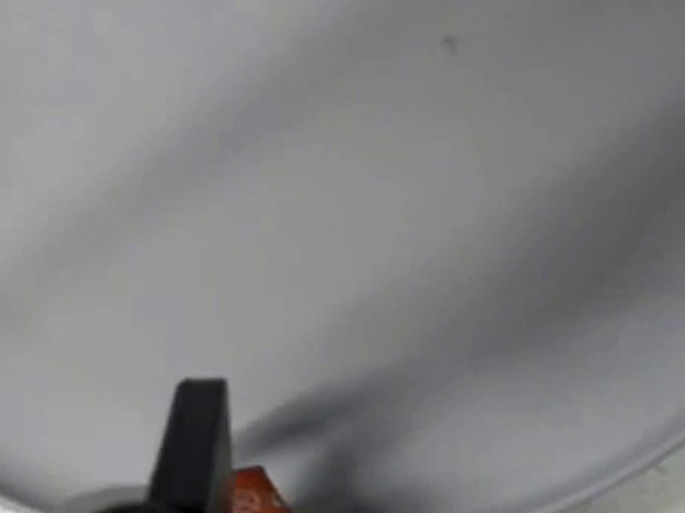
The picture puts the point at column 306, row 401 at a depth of two hundred forty-nine millimetres.
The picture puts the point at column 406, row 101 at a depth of two hundred twenty millimetres.
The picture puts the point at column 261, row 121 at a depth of two hundred twenty-four millimetres.
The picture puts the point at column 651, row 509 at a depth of two hundred fifty-seven millimetres.
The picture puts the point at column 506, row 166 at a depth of two hundred twenty-three millimetres.
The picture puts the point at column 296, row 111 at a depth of two hundred twenty-two millimetres.
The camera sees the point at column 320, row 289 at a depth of two hundred thirty-seven millimetres.
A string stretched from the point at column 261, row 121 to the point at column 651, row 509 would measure one hundred thirty millimetres.
